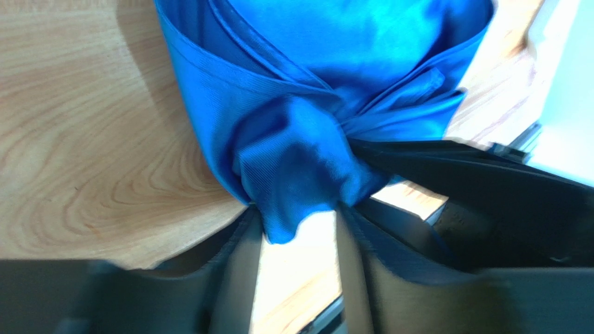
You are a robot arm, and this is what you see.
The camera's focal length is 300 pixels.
Prompt: From the tips of the fingers, how far forward along the approach axis is the cloth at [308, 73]?
1: 79 mm
2: 26 mm
3: 45 mm
Response: 3

Prompt: Tell me the sideways offset of the cloth relative to the end effector. Give it in millimetres.
Response: Right 4 mm.

